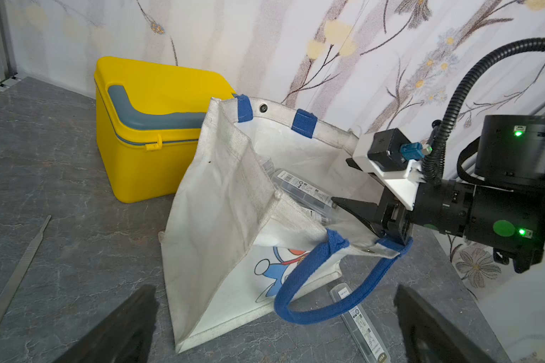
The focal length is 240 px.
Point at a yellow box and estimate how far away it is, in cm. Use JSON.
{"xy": [153, 100], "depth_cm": 31.7}
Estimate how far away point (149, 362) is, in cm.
25.9
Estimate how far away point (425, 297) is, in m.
0.540
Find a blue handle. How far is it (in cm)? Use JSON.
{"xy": [323, 252], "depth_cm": 20.0}
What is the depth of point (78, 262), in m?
0.287
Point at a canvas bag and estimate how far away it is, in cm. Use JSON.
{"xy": [240, 234], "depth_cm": 21.2}
